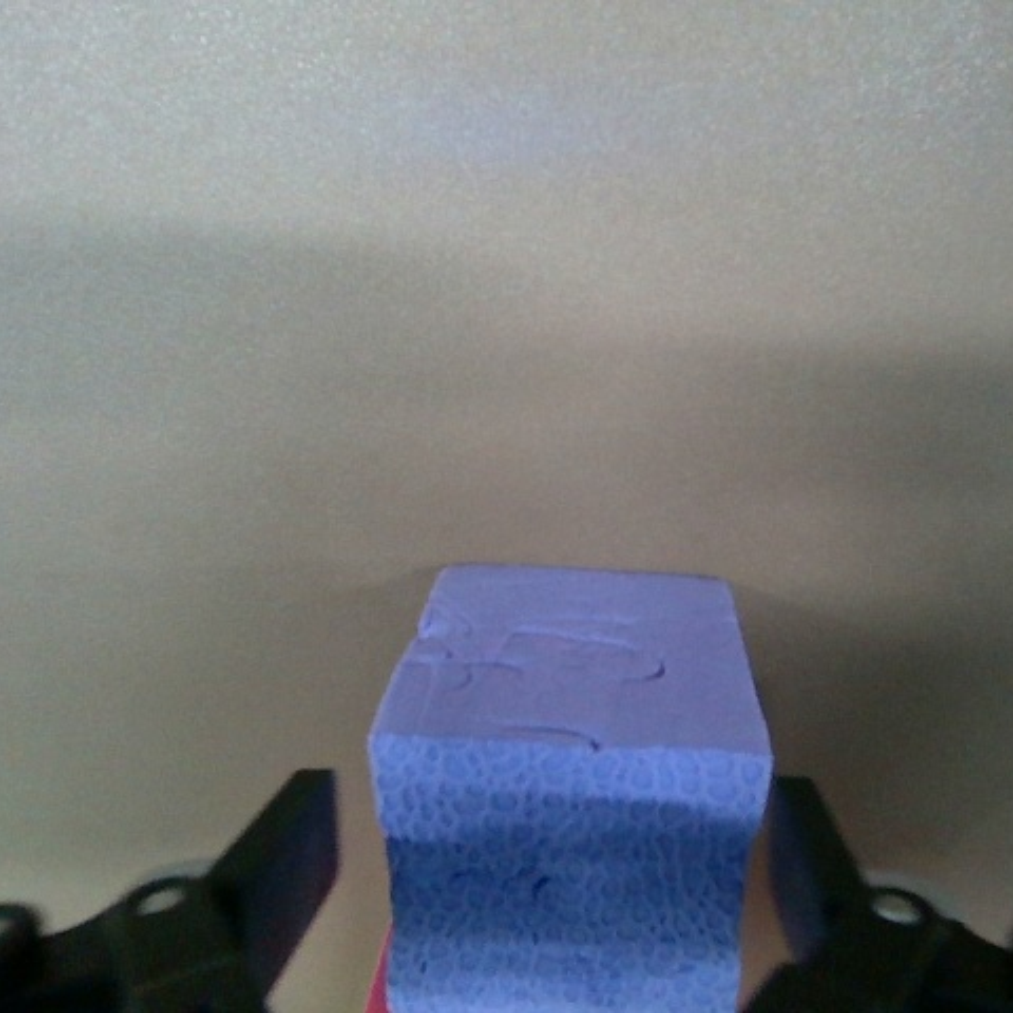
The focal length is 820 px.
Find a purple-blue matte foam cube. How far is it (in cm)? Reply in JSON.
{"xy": [572, 760], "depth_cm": 11.5}
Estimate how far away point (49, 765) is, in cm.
18.8
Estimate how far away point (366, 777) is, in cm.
18.8
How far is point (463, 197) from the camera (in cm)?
14.4
